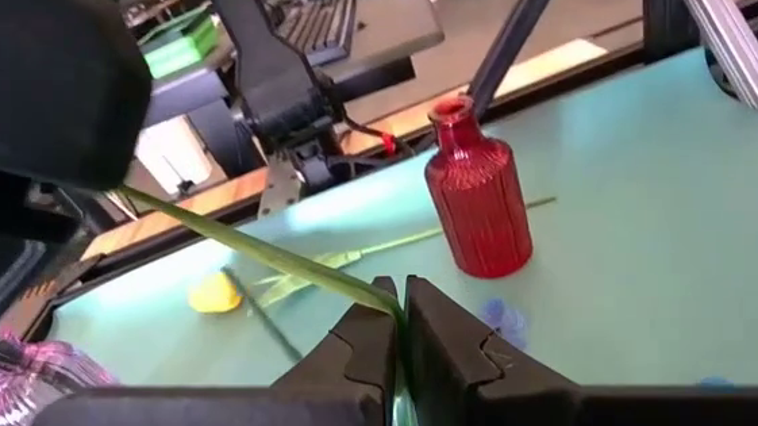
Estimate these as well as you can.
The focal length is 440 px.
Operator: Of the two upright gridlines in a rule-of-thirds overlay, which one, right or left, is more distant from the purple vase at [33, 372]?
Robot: right
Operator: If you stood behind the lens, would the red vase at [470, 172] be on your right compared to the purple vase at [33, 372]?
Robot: yes
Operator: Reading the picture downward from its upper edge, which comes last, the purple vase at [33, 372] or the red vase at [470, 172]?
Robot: the purple vase
